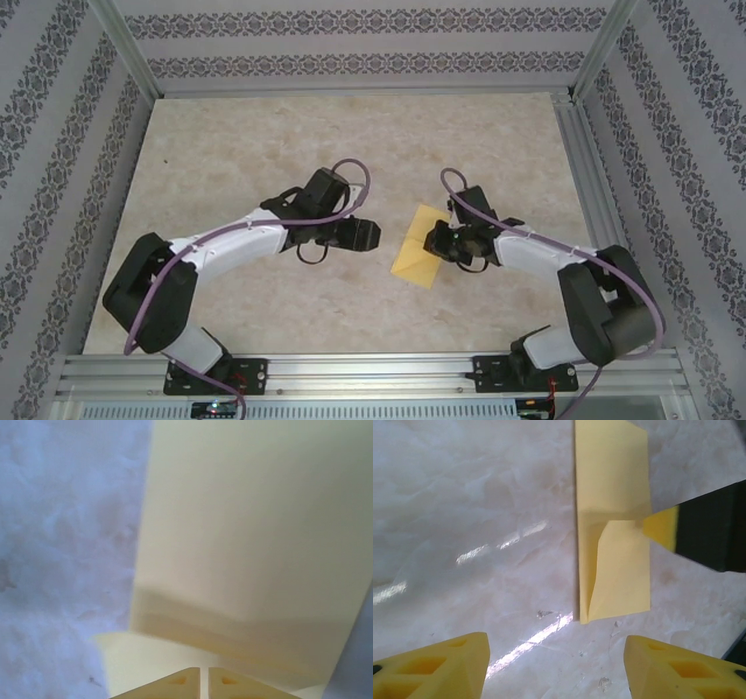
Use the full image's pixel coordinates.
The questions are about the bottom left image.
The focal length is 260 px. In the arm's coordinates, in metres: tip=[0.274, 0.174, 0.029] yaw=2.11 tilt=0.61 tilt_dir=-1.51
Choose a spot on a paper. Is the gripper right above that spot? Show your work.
Paper: at (269, 532)
Spot straight below the gripper: (232, 655)
Gap right in the image ~ 0.015 m
Gap up in the image ~ 0.052 m
Image right, in the arm's axes = (cos(yaw), sin(yaw)) = (cos(2.11), sin(2.11)) = (-0.513, 0.858)
Image up, in the arm's axes = (-sin(yaw), cos(yaw)) = (-0.858, -0.513)
Move = gap right * image right + gap up * image up = 0.015 * (-0.513, 0.858) + 0.052 * (-0.858, -0.513) = (-0.052, -0.014) m
Goal = tip + move = (0.274, 0.174) + (-0.052, -0.014) = (0.222, 0.160) m
Distance to move = sqrt((-0.052)**2 + (-0.014)**2) = 0.054 m
Lined up (within 0.02 m)? 0.054 >= 0.02, so no
